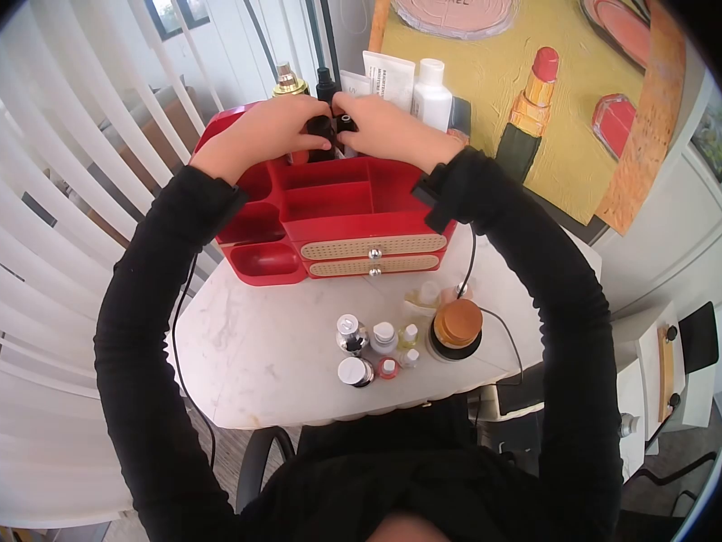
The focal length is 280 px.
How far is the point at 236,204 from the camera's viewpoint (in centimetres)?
25.5

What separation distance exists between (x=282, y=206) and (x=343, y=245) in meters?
0.095

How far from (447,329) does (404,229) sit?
0.450 feet

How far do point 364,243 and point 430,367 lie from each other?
0.210 m

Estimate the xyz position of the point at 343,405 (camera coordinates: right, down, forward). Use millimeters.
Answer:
(-24, 206, 388)

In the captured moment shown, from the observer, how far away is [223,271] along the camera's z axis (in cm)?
49.1

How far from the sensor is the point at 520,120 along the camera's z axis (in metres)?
0.604

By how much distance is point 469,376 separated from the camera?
40.2 centimetres

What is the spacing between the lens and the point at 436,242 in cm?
36.6

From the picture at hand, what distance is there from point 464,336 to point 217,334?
0.408 metres

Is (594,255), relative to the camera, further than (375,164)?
Yes

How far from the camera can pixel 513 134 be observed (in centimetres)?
63.2

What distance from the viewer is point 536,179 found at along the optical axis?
66.3 centimetres

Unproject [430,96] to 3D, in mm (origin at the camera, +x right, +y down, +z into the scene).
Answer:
(84, -206, 271)

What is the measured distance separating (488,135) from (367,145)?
0.617 meters

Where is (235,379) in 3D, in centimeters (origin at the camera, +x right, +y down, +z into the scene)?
(-20.9, 18.0, 40.3)

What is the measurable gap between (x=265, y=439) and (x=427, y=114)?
23.84 inches

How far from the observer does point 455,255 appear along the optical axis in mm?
454

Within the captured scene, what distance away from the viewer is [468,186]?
21.8 cm
